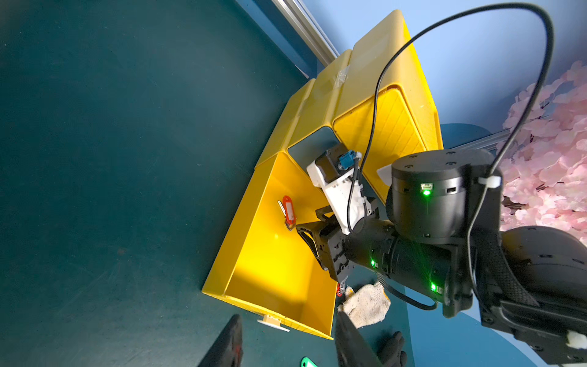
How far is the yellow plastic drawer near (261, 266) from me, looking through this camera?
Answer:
29.6 cm
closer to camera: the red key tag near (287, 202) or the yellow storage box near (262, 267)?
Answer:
The yellow storage box
